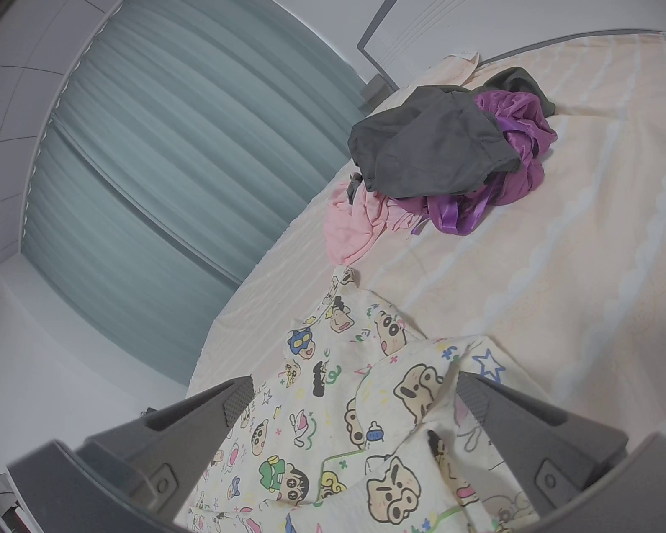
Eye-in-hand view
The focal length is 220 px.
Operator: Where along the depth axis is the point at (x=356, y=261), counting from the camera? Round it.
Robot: 37 centimeters
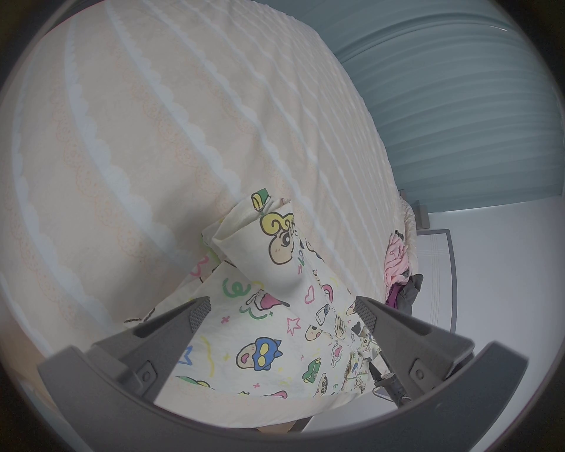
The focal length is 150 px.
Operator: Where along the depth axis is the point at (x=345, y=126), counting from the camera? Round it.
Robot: 38 centimeters
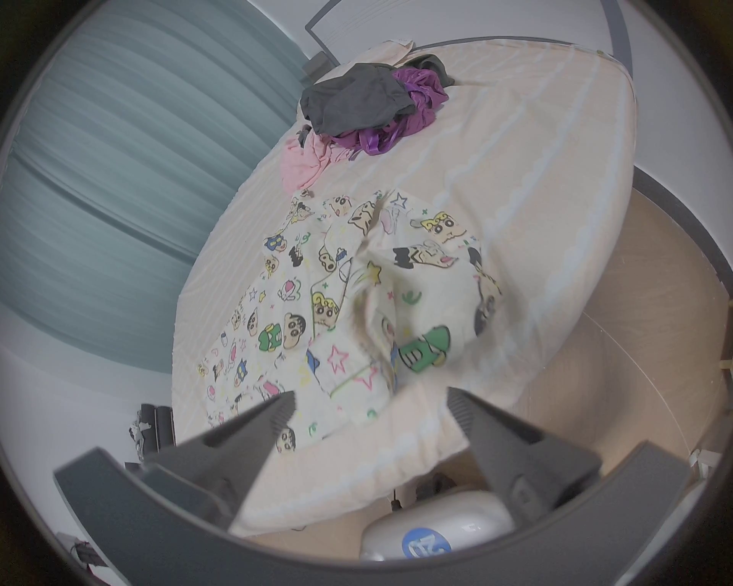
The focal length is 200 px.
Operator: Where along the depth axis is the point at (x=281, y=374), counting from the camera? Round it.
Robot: 23 centimeters
